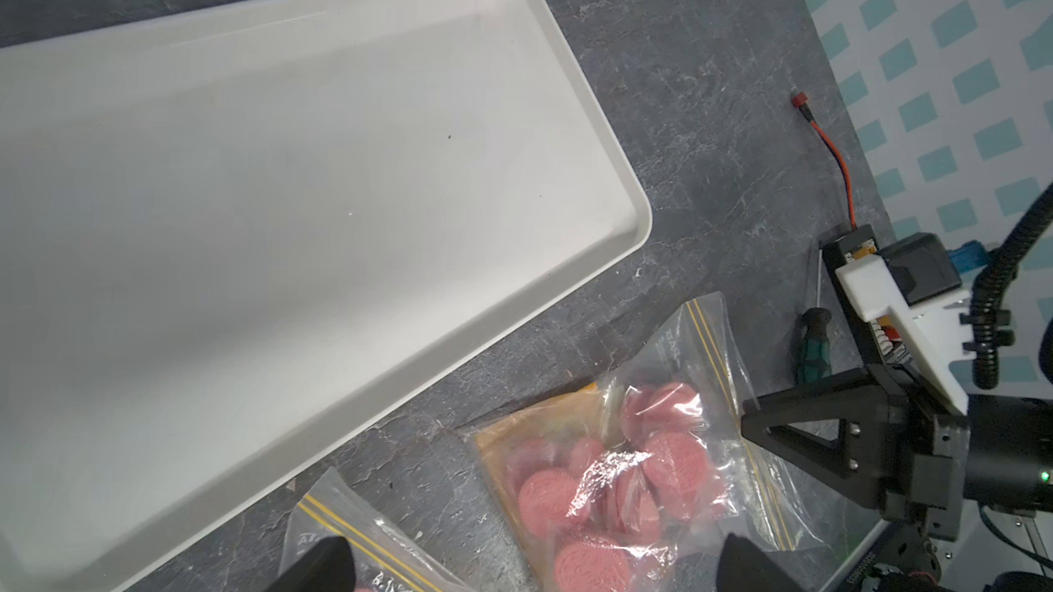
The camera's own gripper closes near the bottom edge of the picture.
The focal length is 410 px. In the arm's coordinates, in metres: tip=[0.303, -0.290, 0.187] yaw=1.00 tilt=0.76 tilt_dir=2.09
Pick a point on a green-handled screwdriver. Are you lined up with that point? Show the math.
Green-handled screwdriver: pixel (814, 348)
Going straight down, the gripper lands at: (417, 471)
Offset right in the image ≈ 0.348 m
Offset up in the image ≈ 0.084 m
Image right, in the arm's axes = (cos(yaw), sin(yaw)) = (cos(1.00), sin(1.00)) = (0.540, 0.841)
Image up, in the arm's axes = (-sin(yaw), cos(yaw)) = (-0.841, 0.540)
Move = offset right × image right + offset up × image up = 0.348 × (0.540, 0.841) + 0.084 × (-0.841, 0.540) = (0.117, 0.338) m
New position = tip + move = (0.303, -0.290) + (0.117, 0.338) = (0.420, 0.048) m
Length of the move = √(0.117² + 0.338²) = 0.358 m
Lined up (within 0.02 m)? 0.358 ≥ 0.02, so no
